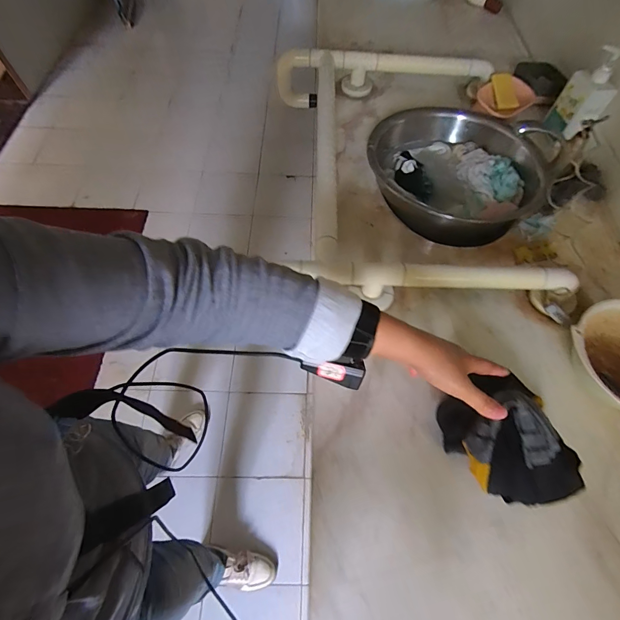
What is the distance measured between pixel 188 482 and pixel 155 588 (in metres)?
0.716

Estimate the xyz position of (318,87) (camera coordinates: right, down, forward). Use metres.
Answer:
(0.022, -0.542, 0.834)

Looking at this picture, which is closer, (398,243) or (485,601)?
(485,601)

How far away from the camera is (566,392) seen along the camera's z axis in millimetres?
504

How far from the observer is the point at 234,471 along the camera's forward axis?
119.4cm

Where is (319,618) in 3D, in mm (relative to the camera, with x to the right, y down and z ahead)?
(11, 351, 378)

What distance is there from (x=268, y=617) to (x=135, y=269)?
3.885ft

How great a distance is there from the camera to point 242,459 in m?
1.213

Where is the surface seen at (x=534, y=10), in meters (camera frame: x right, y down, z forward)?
(0.639, -0.847, 0.954)

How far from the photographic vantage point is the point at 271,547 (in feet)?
3.520

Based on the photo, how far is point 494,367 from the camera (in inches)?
15.36

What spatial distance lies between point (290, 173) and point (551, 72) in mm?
1249

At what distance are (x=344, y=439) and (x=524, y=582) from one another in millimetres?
271

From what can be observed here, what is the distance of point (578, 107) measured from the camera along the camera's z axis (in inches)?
26.94

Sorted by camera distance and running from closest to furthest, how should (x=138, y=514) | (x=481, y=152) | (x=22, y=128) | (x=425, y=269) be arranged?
(x=138, y=514) < (x=425, y=269) < (x=481, y=152) < (x=22, y=128)

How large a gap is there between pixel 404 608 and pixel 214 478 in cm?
93.2

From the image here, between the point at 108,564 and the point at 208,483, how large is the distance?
0.929 metres

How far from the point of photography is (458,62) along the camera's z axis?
0.760 metres

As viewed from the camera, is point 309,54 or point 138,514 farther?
point 309,54

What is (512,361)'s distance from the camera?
540 mm

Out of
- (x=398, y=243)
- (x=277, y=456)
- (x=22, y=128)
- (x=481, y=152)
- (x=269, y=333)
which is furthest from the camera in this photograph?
(x=22, y=128)

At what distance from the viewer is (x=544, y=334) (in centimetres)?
54.9

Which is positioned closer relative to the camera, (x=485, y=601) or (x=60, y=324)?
(x=60, y=324)
